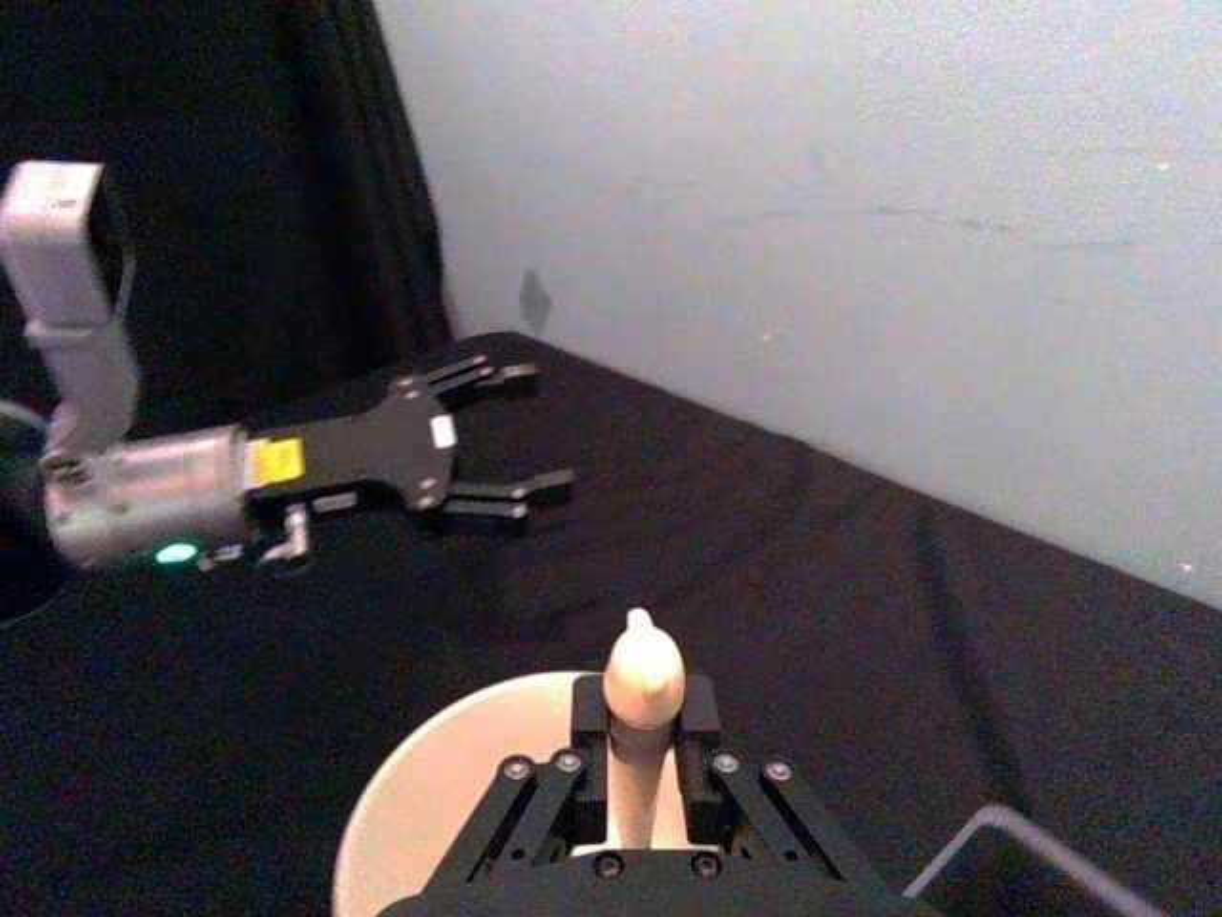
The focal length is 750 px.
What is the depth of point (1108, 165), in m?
0.344
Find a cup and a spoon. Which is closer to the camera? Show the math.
Cup: at (405, 805), depth ≈ 27.5 cm
Spoon: at (644, 684), depth ≈ 14.0 cm
Compare the depths: 14.0 < 27.5
Closer: spoon
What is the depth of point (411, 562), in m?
0.508
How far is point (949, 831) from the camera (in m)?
0.297
